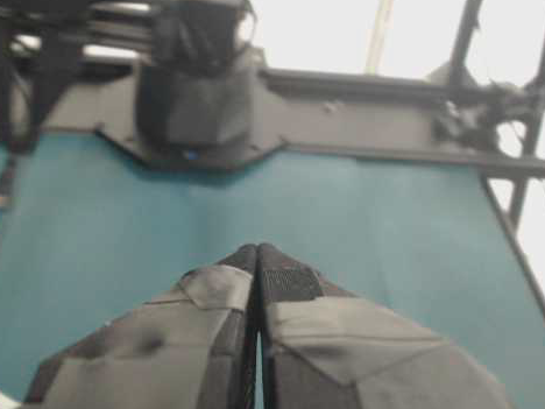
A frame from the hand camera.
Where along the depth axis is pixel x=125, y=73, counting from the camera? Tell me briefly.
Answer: Pixel x=125, y=73 has a depth from the camera of 0.884 m.
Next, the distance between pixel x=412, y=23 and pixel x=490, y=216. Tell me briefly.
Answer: The straight-line distance between pixel x=412, y=23 and pixel x=490, y=216 is 0.648 m.
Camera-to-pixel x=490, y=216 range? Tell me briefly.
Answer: Pixel x=490, y=216 sits 0.744 m from the camera.
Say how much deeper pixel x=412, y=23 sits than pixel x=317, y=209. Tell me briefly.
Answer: Along the optical axis, pixel x=412, y=23 is offset behind pixel x=317, y=209 by 0.590 m.
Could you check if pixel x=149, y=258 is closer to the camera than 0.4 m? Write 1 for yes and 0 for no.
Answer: 0
